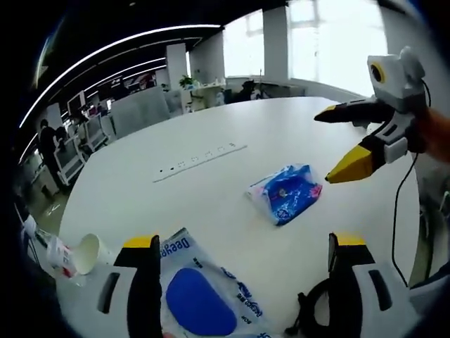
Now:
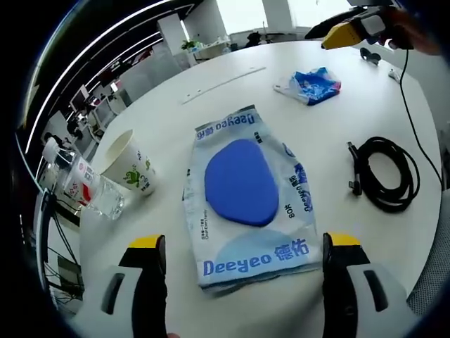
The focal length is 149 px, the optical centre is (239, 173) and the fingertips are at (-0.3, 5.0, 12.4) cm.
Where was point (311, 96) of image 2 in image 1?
[283, 213]
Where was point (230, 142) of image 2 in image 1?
[176, 272]
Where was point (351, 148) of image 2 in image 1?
[299, 299]
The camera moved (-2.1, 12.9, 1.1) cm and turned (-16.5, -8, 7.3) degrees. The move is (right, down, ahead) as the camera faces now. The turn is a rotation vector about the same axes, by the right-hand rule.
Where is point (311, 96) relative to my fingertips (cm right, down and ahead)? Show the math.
In image 1: (283, 213)
Lens distortion: too large to triangulate
Estimated depth ≈ 22.6 cm
Right of the camera ≈ 13.4 cm
Down from the camera ≈ -14.4 cm
Offset = (right, down, depth) - fingertips = (13.4, -14.4, 22.6) - (-0.3, 5.0, 12.4) = (13.7, -19.4, 10.2) cm
Between the fingers? no
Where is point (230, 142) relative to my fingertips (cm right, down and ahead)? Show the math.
In image 1: (176, 272)
Lens distortion: too large to triangulate
Estimated depth ≈ 19.6 cm
Right of the camera = (x - centre x) · depth / focal length = (230 - 239) · 19.6 / 149 = -1.2 cm
Down from the camera = (y - centre y) · depth / focal length = (142 - 173) · 19.6 / 149 = -4.1 cm
Offset = (right, down, depth) - fingertips = (-1.2, -4.1, 19.6) - (-0.3, 5.0, 12.4) = (-0.9, -9.1, 7.2) cm
Between the fingers? no
